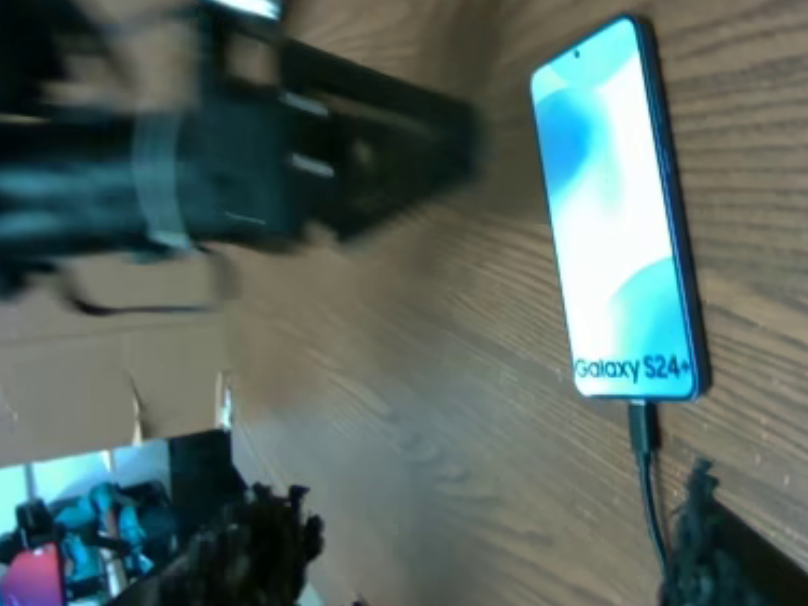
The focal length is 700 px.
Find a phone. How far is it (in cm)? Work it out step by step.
Pixel: (636, 335)
Opposite edges: (590, 36), (645, 398)
Span in the image = √((645 − 590)² + (398 − 36)²) = 366 px
True span ≈ 15.5 cm
Distance = focal length × true span ÷ span in the image = 700 × 15.5 ÷ 366 = 29.6 cm
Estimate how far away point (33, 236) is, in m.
0.260
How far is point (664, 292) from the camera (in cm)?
27.8
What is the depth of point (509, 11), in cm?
35.9
